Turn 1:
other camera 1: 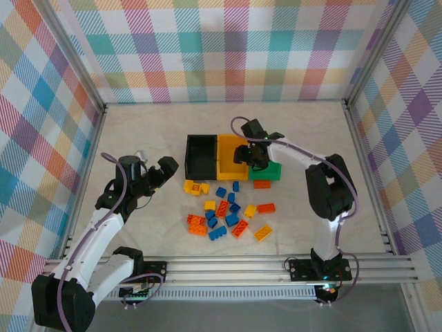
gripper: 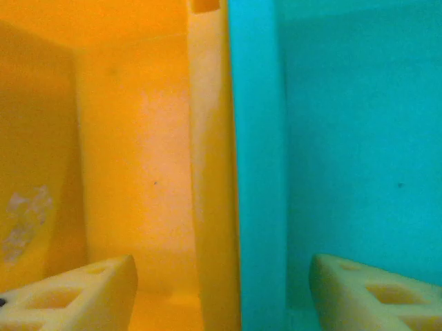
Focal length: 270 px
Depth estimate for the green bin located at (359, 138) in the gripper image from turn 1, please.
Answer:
Depth: 4.9 inches.
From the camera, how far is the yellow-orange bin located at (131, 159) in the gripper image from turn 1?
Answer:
That's 6.1 inches.
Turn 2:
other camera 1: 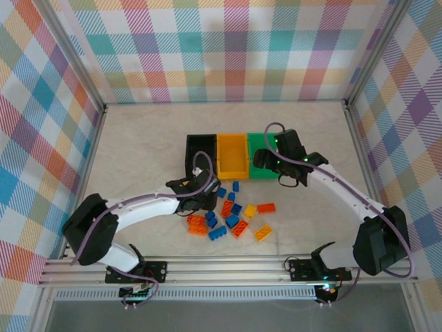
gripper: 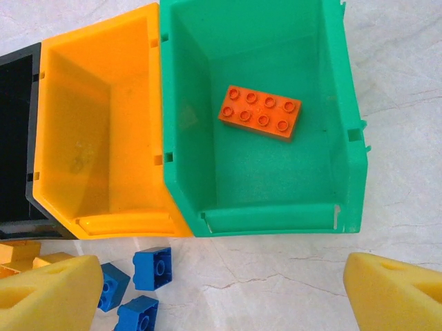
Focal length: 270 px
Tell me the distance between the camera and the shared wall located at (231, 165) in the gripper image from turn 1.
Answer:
2.5 inches or so.
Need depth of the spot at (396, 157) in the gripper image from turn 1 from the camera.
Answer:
The camera is 4.7 inches from the spot at (396, 157) in the gripper image from turn 1.
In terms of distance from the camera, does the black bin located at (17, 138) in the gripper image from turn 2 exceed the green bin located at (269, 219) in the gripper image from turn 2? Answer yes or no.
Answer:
Yes
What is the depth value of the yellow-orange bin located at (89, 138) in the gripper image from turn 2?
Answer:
Approximately 10.6 inches.
